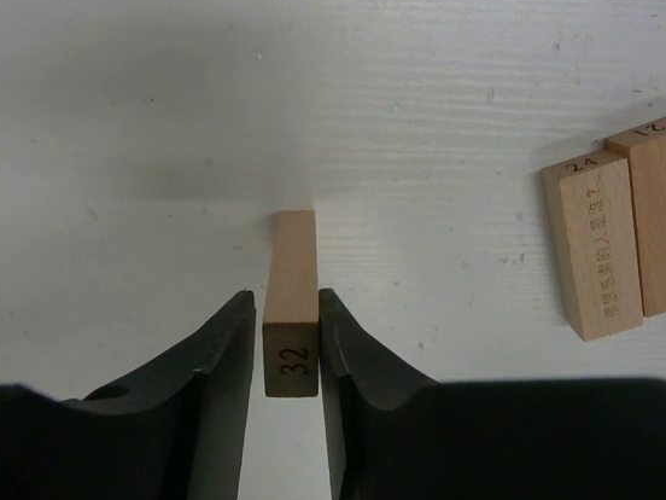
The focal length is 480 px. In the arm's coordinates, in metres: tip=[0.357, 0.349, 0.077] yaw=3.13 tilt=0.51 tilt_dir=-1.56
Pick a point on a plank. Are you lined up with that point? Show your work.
Plank: at (653, 146)
Going straight down, the gripper lands at: (286, 299)
Offset right in the image ≈ 0.126 m
Offset up in the image ≈ 0.041 m
Image right, in the arm's axes = (cos(yaw), sin(yaw)) = (cos(3.13), sin(3.13)) = (-1.000, 0.012)
Image up, in the arm's axes = (-sin(yaw), cos(yaw)) = (-0.012, -1.000)
Move = offset right × image right + offset up × image up = 0.126 × (-1.000, 0.012) + 0.041 × (-0.012, -1.000) = (-0.126, -0.039) m
Goal = tip + move = (0.357, 0.349) + (-0.126, -0.039) = (0.231, 0.310) m
Length of the move = √((-0.126)² + (-0.039)²) = 0.132 m
Lined up (within 0.02 m)? 0.132 ≥ 0.02, so no
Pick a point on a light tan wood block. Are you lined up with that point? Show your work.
Light tan wood block: at (585, 186)
Going straight down, the gripper lands at: (286, 299)
Offset right in the image ≈ 0.106 m
Offset up in the image ≈ 0.028 m
Image right, in the arm's axes = (cos(yaw), sin(yaw)) = (cos(3.13), sin(3.13)) = (-1.000, 0.012)
Image up, in the arm's axes = (-sin(yaw), cos(yaw)) = (-0.012, -1.000)
Move = offset right × image right + offset up × image up = 0.106 × (-1.000, 0.012) + 0.028 × (-0.012, -1.000) = (-0.106, -0.027) m
Goal = tip + move = (0.357, 0.349) + (-0.106, -0.027) = (0.251, 0.322) m
Length of the move = √((-0.106)² + (-0.027)²) = 0.109 m
Lined up (within 0.02 m)? 0.109 ≥ 0.02, so no
